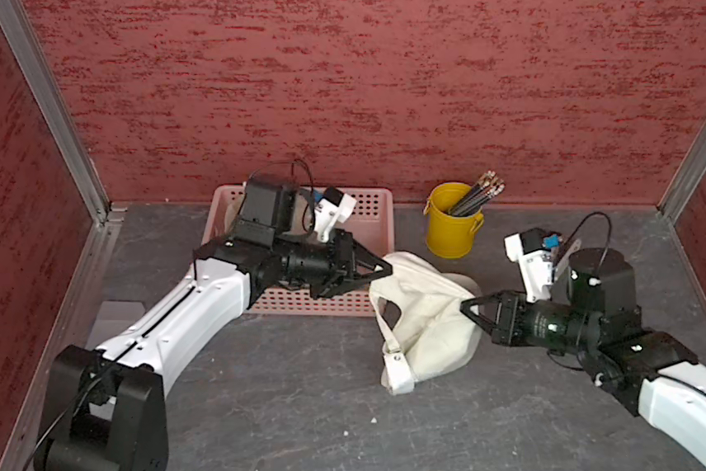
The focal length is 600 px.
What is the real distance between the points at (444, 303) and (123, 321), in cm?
57.7
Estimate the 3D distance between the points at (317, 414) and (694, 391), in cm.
56.2
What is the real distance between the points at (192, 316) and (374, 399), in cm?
46.7
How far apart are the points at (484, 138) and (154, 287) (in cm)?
68.1
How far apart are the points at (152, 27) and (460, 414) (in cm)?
79.5
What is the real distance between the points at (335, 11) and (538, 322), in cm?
57.8
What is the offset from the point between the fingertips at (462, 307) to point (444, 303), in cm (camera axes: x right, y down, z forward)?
-2.1, -0.4, 1.8
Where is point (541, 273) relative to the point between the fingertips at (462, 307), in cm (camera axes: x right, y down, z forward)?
8.4, -4.7, -7.5
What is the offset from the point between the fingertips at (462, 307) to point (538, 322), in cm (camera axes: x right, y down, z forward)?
7.4, 1.0, -10.1
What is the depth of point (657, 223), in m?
1.233
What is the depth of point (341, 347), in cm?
102.2
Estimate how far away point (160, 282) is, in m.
1.114
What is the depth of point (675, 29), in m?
0.968
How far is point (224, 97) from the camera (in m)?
1.071
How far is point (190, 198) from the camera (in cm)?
126.1
